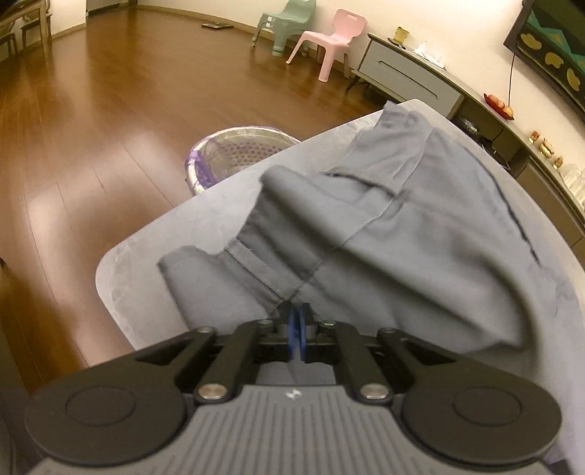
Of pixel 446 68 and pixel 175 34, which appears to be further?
pixel 175 34

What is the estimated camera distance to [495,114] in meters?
1.10

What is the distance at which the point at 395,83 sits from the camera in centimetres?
130.9

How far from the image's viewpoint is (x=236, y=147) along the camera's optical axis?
625 millimetres

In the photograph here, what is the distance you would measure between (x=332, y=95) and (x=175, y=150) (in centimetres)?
101.4

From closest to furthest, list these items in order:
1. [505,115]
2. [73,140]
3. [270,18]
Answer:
[73,140]
[505,115]
[270,18]

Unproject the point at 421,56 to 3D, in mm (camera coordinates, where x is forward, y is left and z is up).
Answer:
(1259, -808, 1241)

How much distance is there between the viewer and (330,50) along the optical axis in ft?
4.51

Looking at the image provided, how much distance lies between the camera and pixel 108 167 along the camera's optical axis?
817mm

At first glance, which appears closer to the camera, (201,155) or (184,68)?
(201,155)

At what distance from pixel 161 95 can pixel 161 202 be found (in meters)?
0.73

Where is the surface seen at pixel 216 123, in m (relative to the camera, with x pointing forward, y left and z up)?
(1.052, 0.328, 0.553)

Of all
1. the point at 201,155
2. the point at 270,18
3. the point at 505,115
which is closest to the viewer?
the point at 201,155

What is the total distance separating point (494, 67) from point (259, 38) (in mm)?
1822

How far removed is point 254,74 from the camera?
137.8cm

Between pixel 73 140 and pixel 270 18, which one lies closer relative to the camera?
pixel 73 140

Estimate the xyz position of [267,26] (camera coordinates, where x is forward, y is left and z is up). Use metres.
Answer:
(1.545, 0.196, 1.710)

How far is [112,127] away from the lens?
36.30 inches

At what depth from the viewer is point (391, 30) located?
131.5cm

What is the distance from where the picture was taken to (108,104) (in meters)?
1.00

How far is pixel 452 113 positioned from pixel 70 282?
185.0 centimetres

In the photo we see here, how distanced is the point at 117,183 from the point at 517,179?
184.9 centimetres

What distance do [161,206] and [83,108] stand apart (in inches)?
35.36
